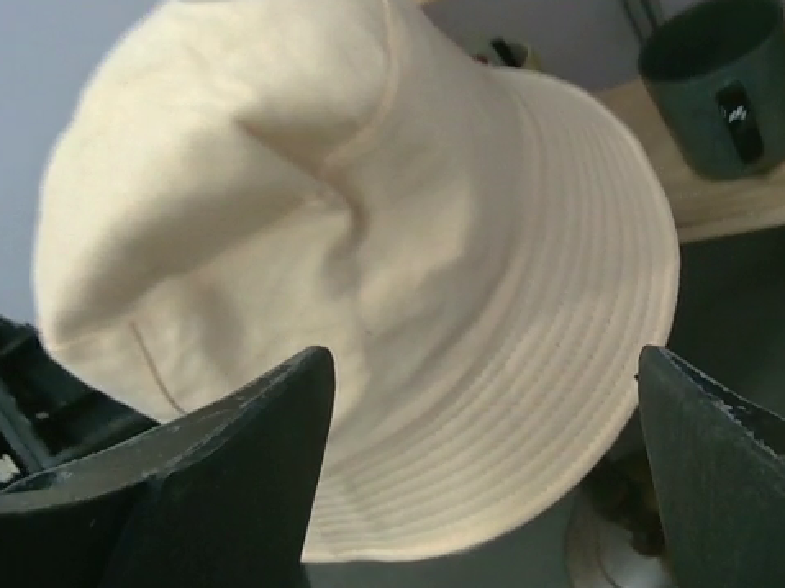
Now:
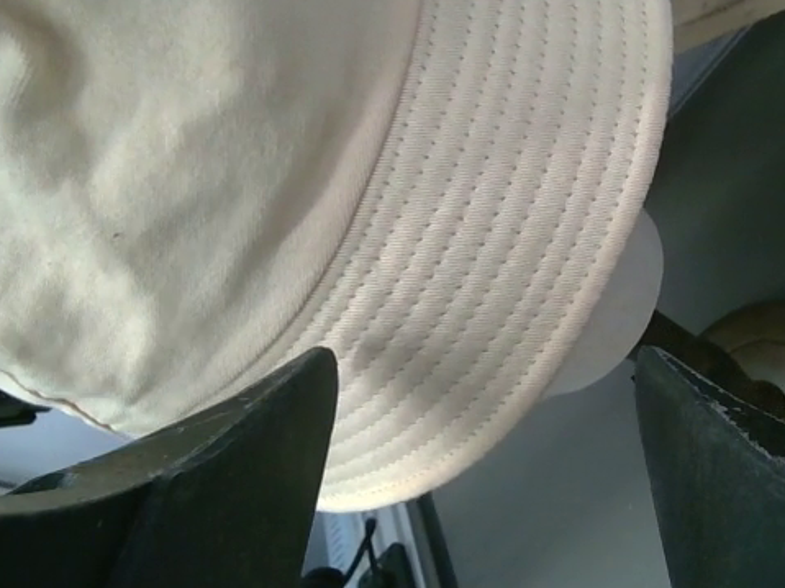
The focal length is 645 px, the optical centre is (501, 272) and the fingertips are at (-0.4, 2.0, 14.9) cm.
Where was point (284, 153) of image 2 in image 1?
[472, 295]
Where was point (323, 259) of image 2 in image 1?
[472, 361]
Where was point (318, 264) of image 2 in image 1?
[468, 364]
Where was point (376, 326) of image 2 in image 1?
[494, 409]
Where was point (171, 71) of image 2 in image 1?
[424, 240]
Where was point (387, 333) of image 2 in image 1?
[500, 415]
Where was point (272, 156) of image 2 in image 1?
[466, 296]
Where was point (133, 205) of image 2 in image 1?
[383, 316]
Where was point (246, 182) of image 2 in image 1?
[448, 310]
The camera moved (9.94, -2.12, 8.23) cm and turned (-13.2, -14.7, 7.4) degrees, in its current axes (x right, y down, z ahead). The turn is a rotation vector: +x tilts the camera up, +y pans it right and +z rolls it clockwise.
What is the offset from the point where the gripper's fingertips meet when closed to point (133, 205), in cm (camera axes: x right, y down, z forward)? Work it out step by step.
Same point in image 1: (383, 316)
Lens distortion: small
With the camera's turn undone = (383, 316) rotated by (13.2, 14.7, -7.4) degrees = (547, 171)
Shift in x = 547 − 133 = 414 px
Pixels from centre = 547 − 501 = 46 px
Depth = (focal length × move right − pixels from centre × move ahead) ÷ shift = (645 × 9.94 − 46 × 8.23) ÷ 414 = (6411.3 − 378.58) ÷ 414 = 6032.72 ÷ 414 = 14.6 cm
Right of the camera = (x − centre x) × depth ÷ focal length = (133 − 501) × 14.6 ÷ 645 = -8.3 cm
Down from the camera = (y − centre y) × depth ÷ focal length = (205 − 272) × 14.6 ÷ 645 = -1.5 cm
From the fingertips = (right, down, depth) − fingertips = (-8.3, -1.5, 14.6) − (-0.4, 2.0, 14.9) = (-7.9, -3.5, -0.3) cm
If I closed now, would that point be between the fingertips? no
